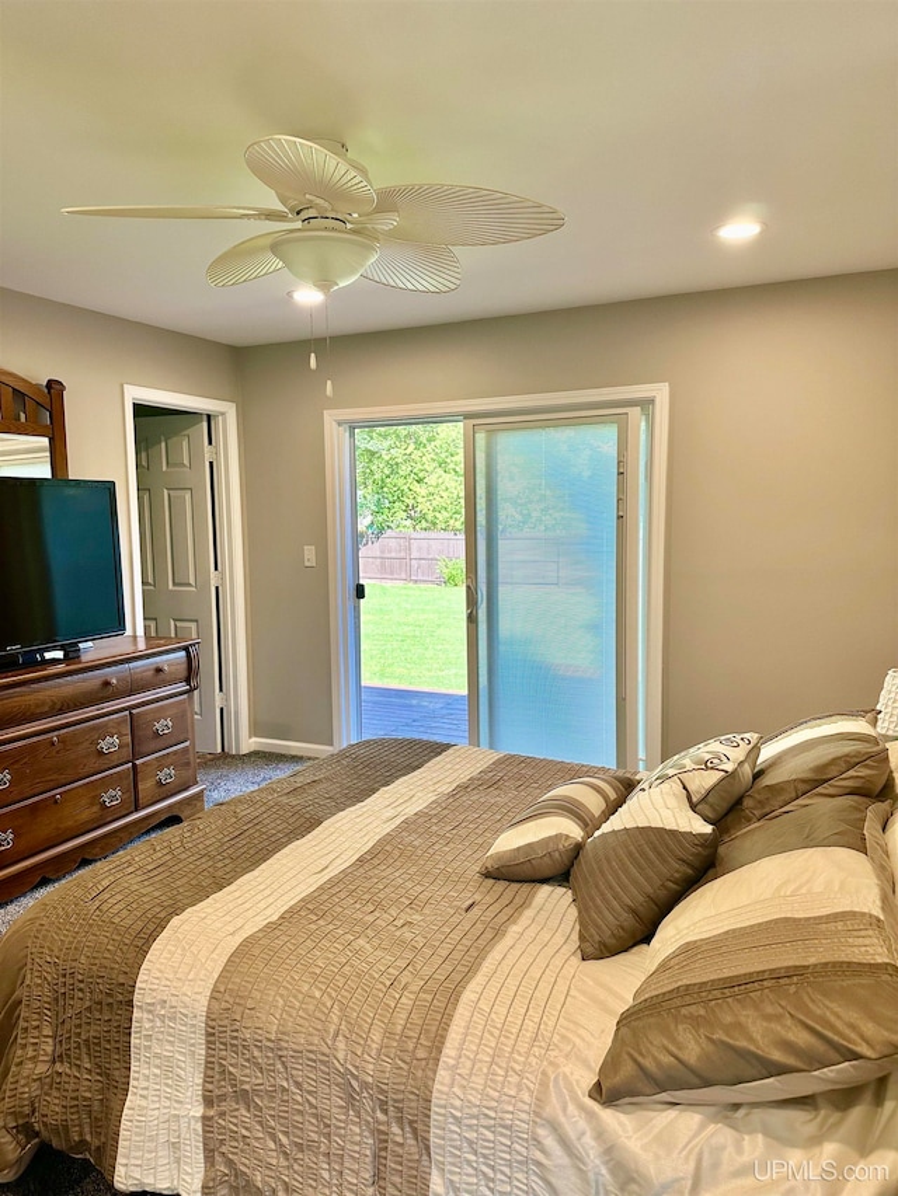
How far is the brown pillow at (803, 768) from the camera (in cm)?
168.8
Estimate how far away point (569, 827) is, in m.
1.831
